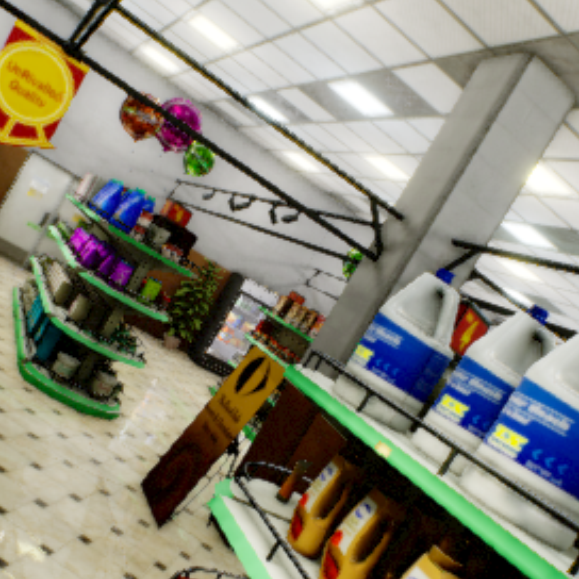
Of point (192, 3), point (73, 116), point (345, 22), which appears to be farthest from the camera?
point (73, 116)

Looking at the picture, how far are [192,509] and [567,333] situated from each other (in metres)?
3.74

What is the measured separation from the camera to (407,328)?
7.69 ft

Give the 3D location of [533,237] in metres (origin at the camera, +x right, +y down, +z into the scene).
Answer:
(3.71, -0.74, 10.81)

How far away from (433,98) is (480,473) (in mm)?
6923

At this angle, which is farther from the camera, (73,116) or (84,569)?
(73,116)

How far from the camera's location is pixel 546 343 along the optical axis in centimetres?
214

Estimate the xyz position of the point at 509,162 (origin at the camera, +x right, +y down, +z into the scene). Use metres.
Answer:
(1.89, -1.07, 6.17)

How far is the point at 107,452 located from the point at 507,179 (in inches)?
178

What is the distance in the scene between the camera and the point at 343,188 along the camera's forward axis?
49.4 ft

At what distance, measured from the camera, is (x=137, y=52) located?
13.9 metres

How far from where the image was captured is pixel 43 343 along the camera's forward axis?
7.56m

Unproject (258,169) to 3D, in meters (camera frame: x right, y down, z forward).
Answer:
(-0.76, -2.69, 15.99)

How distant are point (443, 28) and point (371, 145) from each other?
4.56 m

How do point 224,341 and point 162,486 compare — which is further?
point 224,341

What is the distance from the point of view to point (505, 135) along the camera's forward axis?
6.10m

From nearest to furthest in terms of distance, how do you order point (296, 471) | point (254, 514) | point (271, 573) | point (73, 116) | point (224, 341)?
point (271, 573)
point (254, 514)
point (296, 471)
point (73, 116)
point (224, 341)

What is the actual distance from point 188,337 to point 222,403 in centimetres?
904

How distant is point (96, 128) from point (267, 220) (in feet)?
14.2

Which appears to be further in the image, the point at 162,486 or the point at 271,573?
the point at 162,486

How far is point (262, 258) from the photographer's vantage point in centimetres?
1644

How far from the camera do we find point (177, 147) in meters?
9.75

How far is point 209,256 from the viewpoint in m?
15.9
